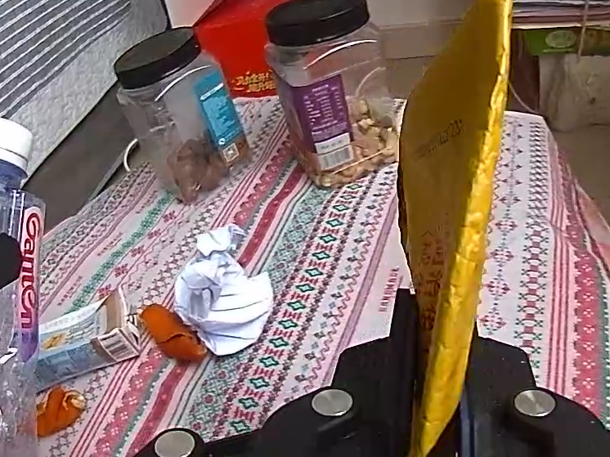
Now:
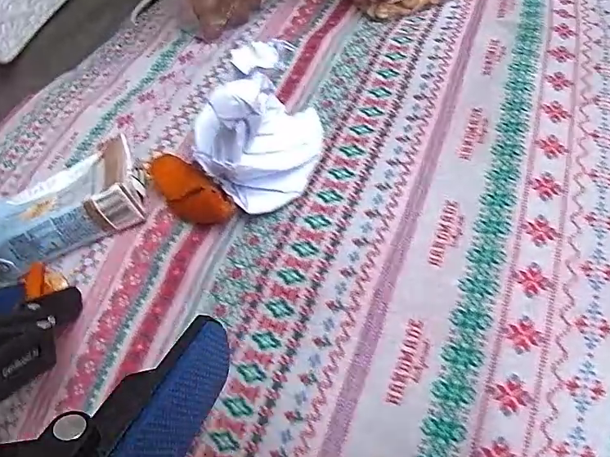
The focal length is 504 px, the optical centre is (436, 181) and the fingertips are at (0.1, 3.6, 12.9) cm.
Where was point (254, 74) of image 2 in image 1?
[213, 256]
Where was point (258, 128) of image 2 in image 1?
[220, 292]
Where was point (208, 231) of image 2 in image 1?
[187, 366]
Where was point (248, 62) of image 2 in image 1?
[208, 246]
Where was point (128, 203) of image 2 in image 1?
[126, 342]
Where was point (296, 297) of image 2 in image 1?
[252, 418]
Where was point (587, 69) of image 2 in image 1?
[489, 227]
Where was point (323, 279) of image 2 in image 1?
[271, 405]
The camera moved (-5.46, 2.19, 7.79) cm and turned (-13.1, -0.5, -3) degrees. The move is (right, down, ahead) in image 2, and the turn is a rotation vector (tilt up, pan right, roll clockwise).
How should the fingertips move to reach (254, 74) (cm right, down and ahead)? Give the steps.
In image 1: (213, 256)
Lens distortion: too large to triangulate
Depth ~ 22.6 cm
Right of the camera ~ -8.7 cm
Down from the camera ~ -5.1 cm
From the fingertips = (right, down, depth) - fingertips = (-8.7, -5.1, 22.6) - (0.1, 3.6, 12.9) = (-8.8, -8.7, 9.7) cm
Is that point where the fingertips would close? no
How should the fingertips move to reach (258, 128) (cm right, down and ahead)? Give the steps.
In image 1: (220, 292)
Lens distortion: too large to triangulate
Depth ~ 24.9 cm
Right of the camera ~ -9.3 cm
Down from the camera ~ -2.7 cm
From the fingertips = (right, down, depth) - fingertips = (-9.3, -2.7, 24.9) - (0.1, 3.6, 12.9) = (-9.4, -6.3, 12.0) cm
Is that point where the fingertips would close? no
